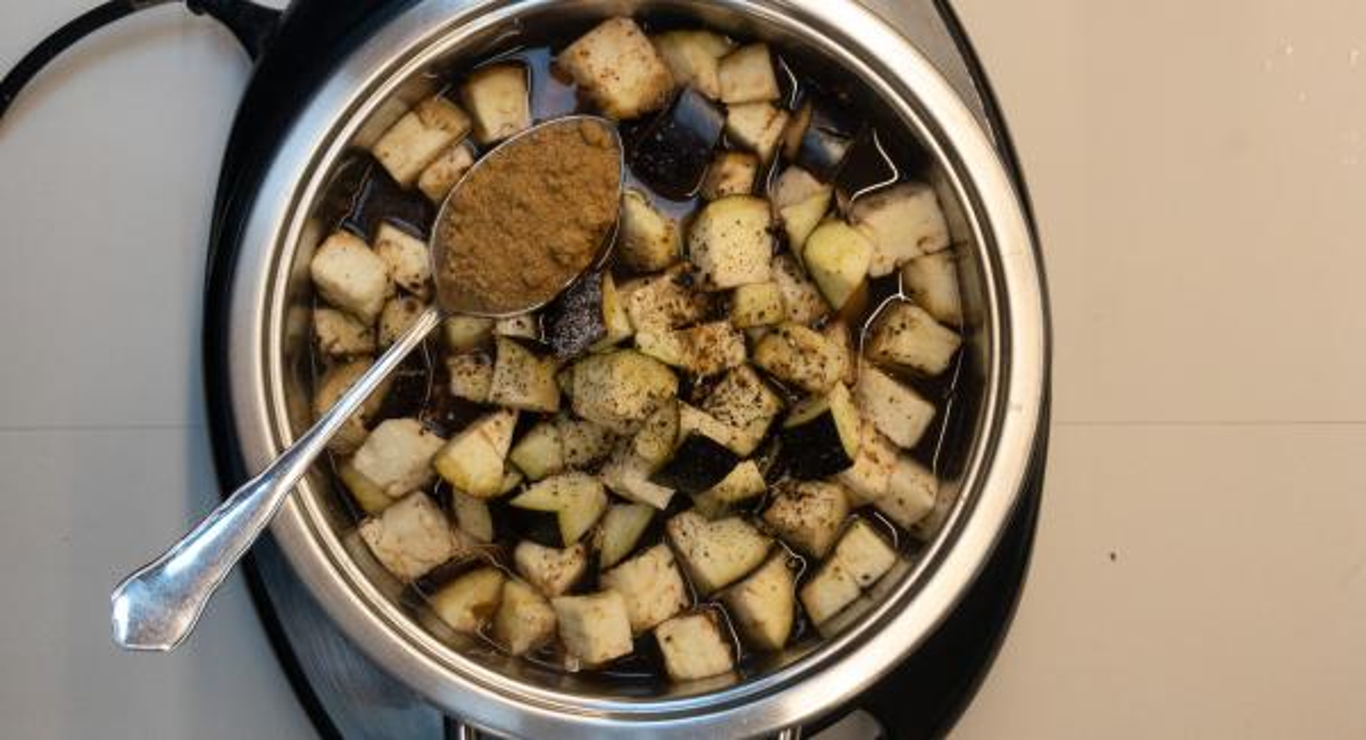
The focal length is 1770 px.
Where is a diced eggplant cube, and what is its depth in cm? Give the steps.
Pixel: (618, 69)
Edges: (574, 42), (668, 101)
Apparent span = sqrt((668 - 574)^2 + (101 - 42)^2) = 111 px
True span ≈ 3.1 cm
Depth = focal length * true span / apparent span = 1770 * 3.1 / 111 = 49.4 cm
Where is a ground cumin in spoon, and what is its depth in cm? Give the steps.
Pixel: (529, 219)
Edges: (445, 308), (611, 130)
Apparent span = sqrt((611 - 445)^2 + (308 - 130)^2) = 243 px
True span ≈ 6.8 cm
Depth = focal length * true span / apparent span = 1770 * 6.8 / 243 = 49.5 cm
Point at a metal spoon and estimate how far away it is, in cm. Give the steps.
Pixel: (262, 495)
Edges: (121, 645), (609, 126)
Apparent span = sqrt((609 - 121)^2 + (645 - 126)^2) = 712 px
True span ≈ 18.4 cm
Depth = focal length * true span / apparent span = 1770 * 18.4 / 712 = 45.7 cm
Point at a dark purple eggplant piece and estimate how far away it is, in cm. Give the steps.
Pixel: (679, 146)
Edges: (654, 190), (704, 96)
Apparent span = sqrt((704 - 654)^2 + (190 - 96)^2) = 106 px
True span ≈ 3.0 cm
Depth = focal length * true span / apparent span = 1770 * 3.0 / 106 = 50.1 cm
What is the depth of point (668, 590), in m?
0.512
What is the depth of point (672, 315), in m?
0.502
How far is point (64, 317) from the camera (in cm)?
55.3
